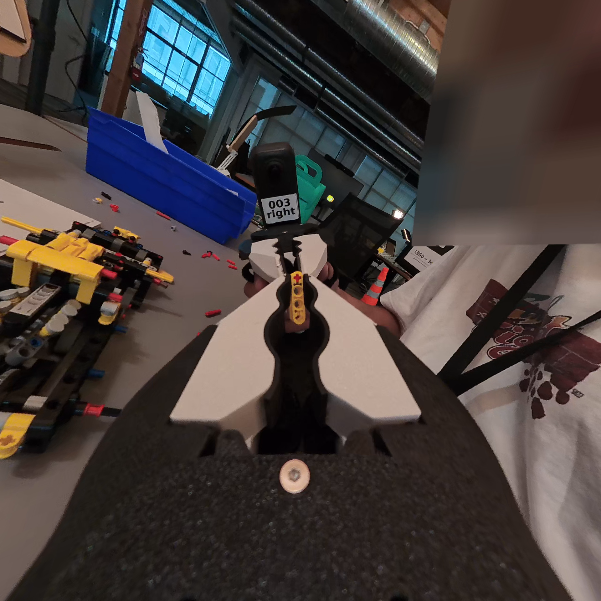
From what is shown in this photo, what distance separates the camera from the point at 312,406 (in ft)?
0.74

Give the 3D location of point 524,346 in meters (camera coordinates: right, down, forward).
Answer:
(0.208, 0.042, 0.234)

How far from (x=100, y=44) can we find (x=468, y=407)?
6.63 meters

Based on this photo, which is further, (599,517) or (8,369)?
(599,517)

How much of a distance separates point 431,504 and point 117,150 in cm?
58.9

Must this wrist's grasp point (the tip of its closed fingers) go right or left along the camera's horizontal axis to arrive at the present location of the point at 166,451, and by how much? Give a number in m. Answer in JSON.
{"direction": "left", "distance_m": 0.030}

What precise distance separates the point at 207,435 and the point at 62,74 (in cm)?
611.9

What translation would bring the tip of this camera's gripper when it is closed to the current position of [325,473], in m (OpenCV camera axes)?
(0.005, 0.049, -0.102)

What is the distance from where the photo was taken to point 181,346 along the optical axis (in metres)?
0.23

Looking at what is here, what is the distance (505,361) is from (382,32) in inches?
153.40

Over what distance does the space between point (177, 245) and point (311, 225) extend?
0.25 m

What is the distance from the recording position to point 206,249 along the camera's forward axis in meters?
0.46

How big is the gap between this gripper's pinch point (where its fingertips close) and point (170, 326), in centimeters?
16.4

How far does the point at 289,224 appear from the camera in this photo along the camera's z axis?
296 millimetres

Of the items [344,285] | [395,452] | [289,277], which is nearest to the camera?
[395,452]

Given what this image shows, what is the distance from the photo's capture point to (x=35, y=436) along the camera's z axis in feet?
0.38

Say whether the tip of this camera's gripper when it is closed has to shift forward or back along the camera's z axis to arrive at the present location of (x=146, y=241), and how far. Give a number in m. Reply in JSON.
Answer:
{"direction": "forward", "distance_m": 0.210}

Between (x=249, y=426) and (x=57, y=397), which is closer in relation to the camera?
(x=249, y=426)

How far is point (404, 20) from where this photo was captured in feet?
8.79

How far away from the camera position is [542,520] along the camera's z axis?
0.18 metres

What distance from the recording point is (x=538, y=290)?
25.3 centimetres

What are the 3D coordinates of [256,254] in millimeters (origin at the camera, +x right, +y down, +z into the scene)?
(-35, -36, 200)

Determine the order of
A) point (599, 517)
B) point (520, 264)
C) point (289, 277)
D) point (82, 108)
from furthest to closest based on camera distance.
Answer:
point (82, 108), point (520, 264), point (599, 517), point (289, 277)

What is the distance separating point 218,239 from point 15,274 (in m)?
0.38

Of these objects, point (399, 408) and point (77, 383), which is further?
point (77, 383)

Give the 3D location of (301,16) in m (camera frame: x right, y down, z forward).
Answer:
(0.017, -4.446, 3.950)

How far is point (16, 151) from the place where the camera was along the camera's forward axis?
0.37 metres
